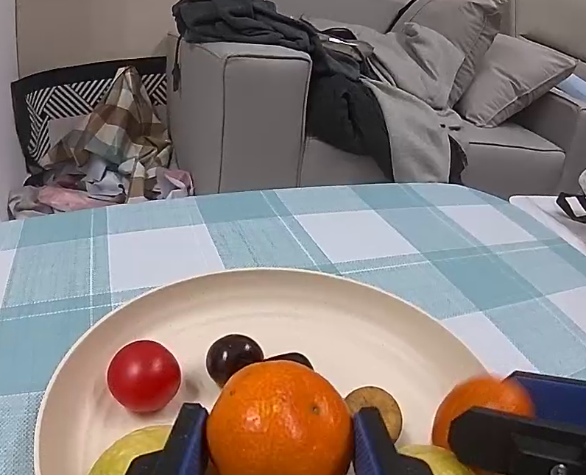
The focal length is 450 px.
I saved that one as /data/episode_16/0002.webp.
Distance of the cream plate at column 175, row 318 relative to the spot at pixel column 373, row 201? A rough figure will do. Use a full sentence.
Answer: The spot at pixel column 373, row 201 and the cream plate at column 175, row 318 sit about 25 cm from each other.
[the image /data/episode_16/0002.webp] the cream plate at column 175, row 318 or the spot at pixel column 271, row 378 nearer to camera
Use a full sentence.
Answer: Looking at the cream plate at column 175, row 318 and the spot at pixel column 271, row 378, the camera sits closer to the spot at pixel column 271, row 378.
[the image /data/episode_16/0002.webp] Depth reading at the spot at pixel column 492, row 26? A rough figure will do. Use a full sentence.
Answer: The depth at the spot at pixel column 492, row 26 is 120 cm.
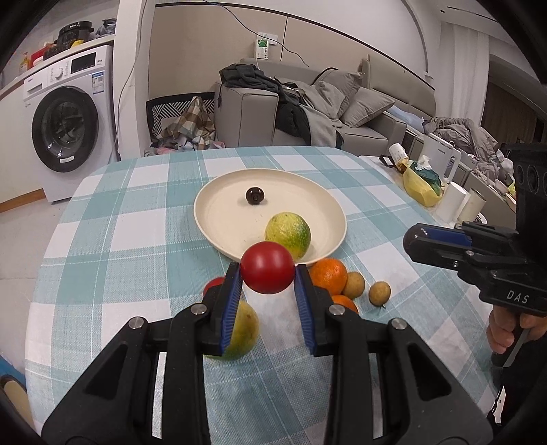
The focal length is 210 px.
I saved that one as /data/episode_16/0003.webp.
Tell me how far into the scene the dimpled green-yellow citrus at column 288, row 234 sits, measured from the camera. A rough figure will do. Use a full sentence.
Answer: Relative to the camera, the dimpled green-yellow citrus at column 288, row 234 sits at a depth of 20 cm.
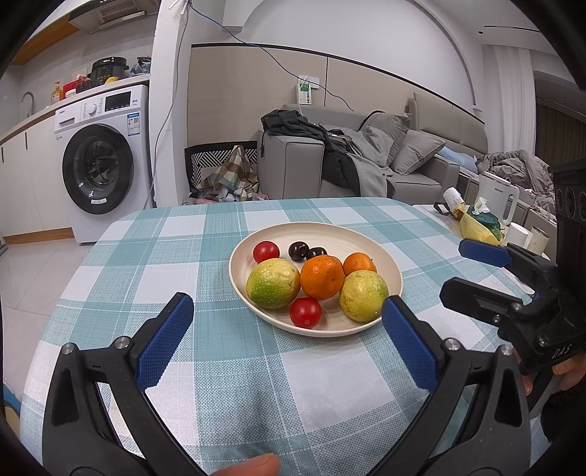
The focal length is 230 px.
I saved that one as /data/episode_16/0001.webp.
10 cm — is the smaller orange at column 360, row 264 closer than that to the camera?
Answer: No
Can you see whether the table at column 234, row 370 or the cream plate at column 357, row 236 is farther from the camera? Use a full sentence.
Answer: Of the two, the table at column 234, row 370 and the cream plate at column 357, row 236, the farther is the cream plate.
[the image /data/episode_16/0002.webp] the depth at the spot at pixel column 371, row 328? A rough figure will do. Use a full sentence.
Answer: The spot at pixel column 371, row 328 is at a depth of 23 cm.
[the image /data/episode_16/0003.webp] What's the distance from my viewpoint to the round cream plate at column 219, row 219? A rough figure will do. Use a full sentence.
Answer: From where the picture was taken, the round cream plate at column 219, row 219 is about 26 cm away.
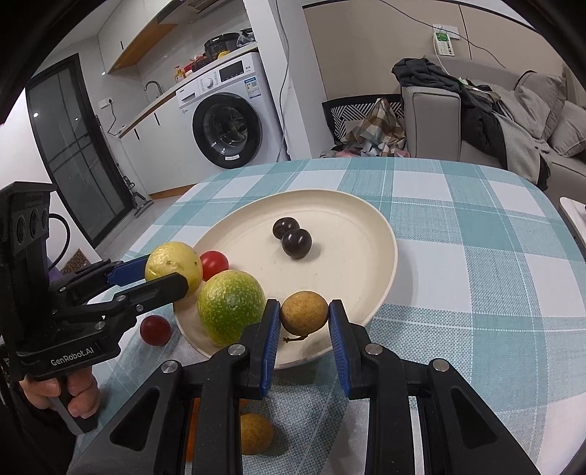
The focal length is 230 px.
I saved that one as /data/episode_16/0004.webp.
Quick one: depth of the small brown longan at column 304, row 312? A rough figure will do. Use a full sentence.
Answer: The camera's distance to the small brown longan at column 304, row 312 comes out to 11 cm.
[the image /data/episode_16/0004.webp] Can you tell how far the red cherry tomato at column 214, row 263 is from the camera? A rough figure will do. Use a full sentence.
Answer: The photo places the red cherry tomato at column 214, row 263 at a depth of 19 cm.
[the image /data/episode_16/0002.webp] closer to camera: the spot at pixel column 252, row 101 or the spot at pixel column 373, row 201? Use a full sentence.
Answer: Depth-wise, of the spot at pixel column 252, row 101 and the spot at pixel column 373, row 201, the nearer is the spot at pixel column 373, row 201.
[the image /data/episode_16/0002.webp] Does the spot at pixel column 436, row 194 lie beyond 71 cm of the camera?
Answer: No
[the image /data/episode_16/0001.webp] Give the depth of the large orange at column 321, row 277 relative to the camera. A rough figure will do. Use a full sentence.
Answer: The large orange at column 321, row 277 is at a depth of 18 cm.
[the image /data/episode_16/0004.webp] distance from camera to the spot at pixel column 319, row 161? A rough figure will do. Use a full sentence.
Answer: Seen from the camera, the spot at pixel column 319, row 161 lies at a depth of 37 cm.
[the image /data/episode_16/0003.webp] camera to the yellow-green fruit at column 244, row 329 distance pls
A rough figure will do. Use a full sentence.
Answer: The distance between the lens and the yellow-green fruit at column 244, row 329 is 13 cm.
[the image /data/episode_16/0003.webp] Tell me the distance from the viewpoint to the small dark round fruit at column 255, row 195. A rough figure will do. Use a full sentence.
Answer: The z-distance from the camera to the small dark round fruit at column 255, row 195 is 29 cm.
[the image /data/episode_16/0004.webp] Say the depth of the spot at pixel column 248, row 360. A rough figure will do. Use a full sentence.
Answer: The estimated depth of the spot at pixel column 248, row 360 from the camera is 7 cm.
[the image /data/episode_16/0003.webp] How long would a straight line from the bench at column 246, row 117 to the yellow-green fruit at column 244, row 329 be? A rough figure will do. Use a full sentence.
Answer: Measured point to point, the bench at column 246, row 117 and the yellow-green fruit at column 244, row 329 are 93 cm apart.
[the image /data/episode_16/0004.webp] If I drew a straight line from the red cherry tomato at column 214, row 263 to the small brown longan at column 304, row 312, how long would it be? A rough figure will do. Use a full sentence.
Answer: Between the red cherry tomato at column 214, row 263 and the small brown longan at column 304, row 312, the distance is 12 cm.
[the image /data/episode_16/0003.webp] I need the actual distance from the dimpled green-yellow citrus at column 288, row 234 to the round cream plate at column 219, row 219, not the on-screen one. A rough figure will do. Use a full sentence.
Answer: The distance from the dimpled green-yellow citrus at column 288, row 234 to the round cream plate at column 219, row 219 is 10 cm.
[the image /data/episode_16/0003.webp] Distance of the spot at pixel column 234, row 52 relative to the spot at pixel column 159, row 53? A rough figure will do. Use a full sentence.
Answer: The Euclidean distance from the spot at pixel column 159, row 53 to the spot at pixel column 234, row 52 measures 56 cm.
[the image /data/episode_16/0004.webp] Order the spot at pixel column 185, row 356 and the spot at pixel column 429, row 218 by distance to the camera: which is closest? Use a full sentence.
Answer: For the spot at pixel column 185, row 356 versus the spot at pixel column 429, row 218, closer to the camera is the spot at pixel column 185, row 356.
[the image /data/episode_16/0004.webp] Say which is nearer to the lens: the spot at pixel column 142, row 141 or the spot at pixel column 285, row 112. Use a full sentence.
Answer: Looking at the spot at pixel column 142, row 141 and the spot at pixel column 285, row 112, what sits nearer the lens is the spot at pixel column 285, row 112.
